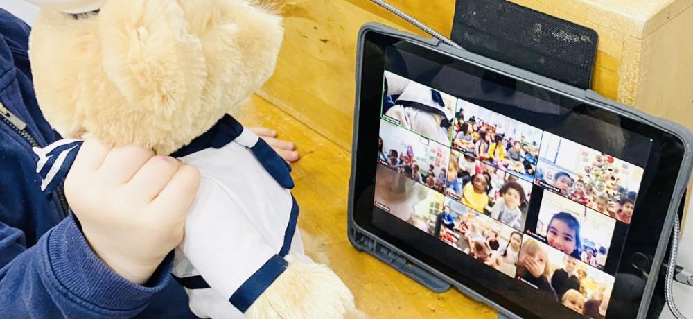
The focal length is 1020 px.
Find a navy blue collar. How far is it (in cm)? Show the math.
Pixel: (228, 136)
Edge pixels: (200, 135), (290, 168)
Size in pixels = √((290 − 200)² + (168 − 135)²) = 96 px
Physical size ≈ 5.5 cm
Distance from the camera = focal length × physical size ÷ size in pixels = 1020 × 5.5 ÷ 96 = 58.4 cm
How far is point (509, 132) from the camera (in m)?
0.64
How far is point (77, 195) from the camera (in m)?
0.55
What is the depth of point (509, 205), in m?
0.66
